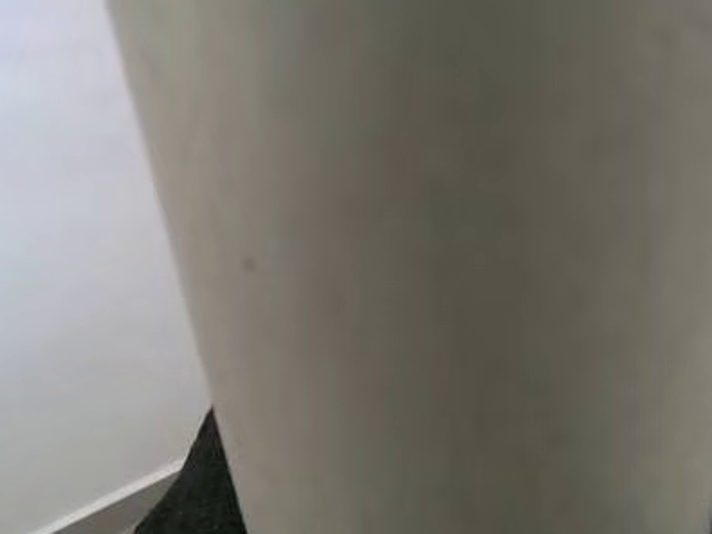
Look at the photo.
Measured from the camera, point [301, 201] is five centimetres away.
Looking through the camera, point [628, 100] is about five centimetres away.
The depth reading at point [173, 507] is seven centimetres.
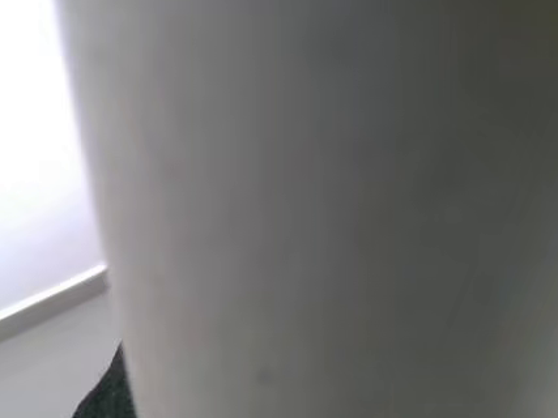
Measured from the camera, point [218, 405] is five centimetres away.
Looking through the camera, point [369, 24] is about four centimetres away.
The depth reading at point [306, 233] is four centimetres.
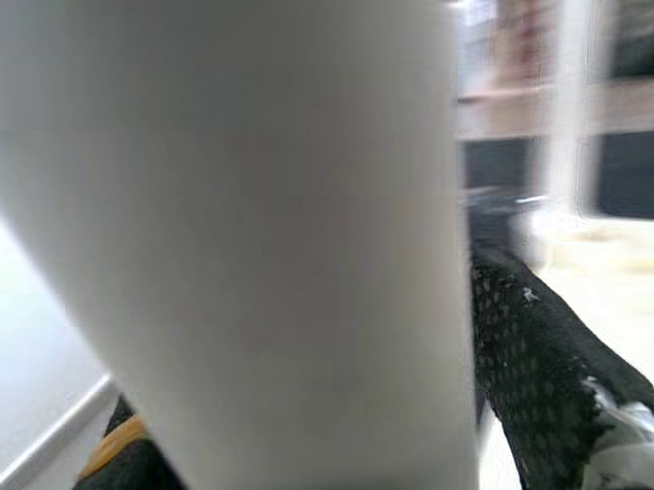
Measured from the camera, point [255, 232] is five centimetres away.
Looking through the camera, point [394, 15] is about five centimetres away.
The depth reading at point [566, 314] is six centimetres.
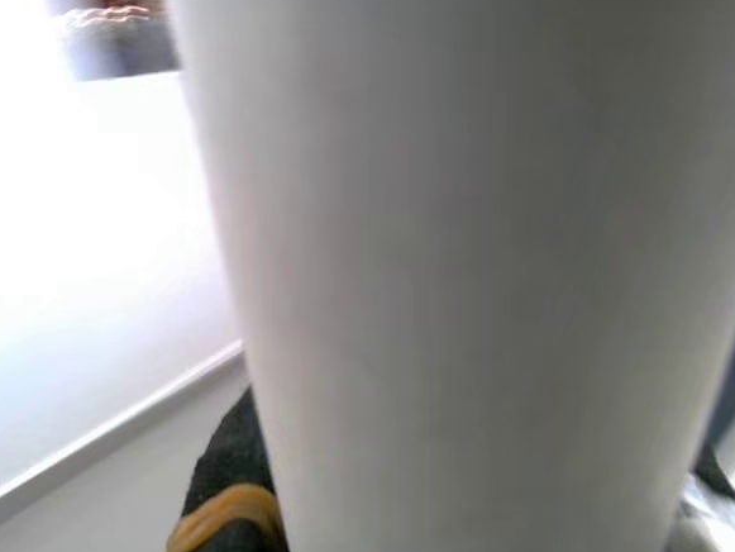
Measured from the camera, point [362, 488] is six centimetres away.
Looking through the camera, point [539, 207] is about five centimetres away.
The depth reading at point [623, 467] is six centimetres.
